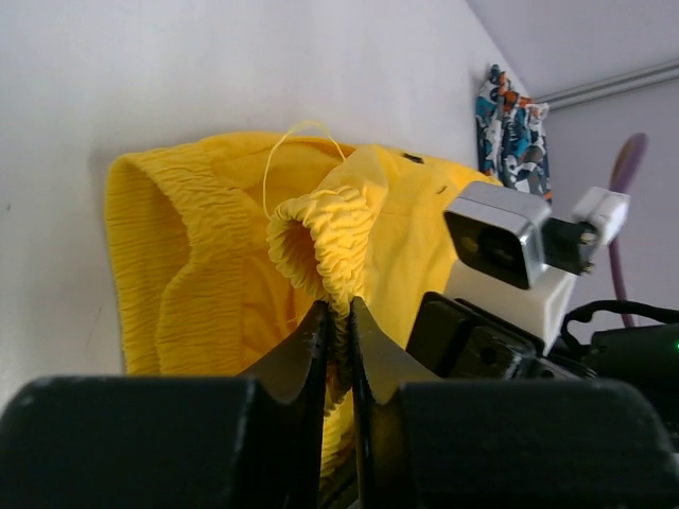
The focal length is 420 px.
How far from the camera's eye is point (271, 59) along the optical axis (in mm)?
291

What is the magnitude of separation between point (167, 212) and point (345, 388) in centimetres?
12.8

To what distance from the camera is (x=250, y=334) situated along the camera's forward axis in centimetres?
20.9

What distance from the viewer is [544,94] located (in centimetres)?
87.0

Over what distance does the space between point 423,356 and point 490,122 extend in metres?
0.489

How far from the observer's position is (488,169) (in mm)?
577

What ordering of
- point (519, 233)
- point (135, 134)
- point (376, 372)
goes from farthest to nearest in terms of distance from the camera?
point (135, 134) → point (519, 233) → point (376, 372)

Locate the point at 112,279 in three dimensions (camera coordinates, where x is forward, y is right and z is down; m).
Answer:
(0.194, -0.106, 0.014)

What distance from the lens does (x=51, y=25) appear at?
0.188m

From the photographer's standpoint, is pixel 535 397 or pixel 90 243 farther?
pixel 90 243

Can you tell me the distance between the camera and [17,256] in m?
0.166

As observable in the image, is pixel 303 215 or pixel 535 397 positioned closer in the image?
pixel 535 397

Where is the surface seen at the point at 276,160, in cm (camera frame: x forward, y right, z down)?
(26.1, -4.0, -5.5)

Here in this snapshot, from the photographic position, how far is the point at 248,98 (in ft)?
0.894

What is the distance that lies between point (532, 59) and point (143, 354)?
81.8 cm

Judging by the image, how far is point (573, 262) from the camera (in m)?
0.168

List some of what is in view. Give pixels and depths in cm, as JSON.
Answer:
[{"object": "gathered waistband", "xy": [324, 227], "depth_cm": 12.4}]

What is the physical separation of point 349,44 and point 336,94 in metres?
0.056
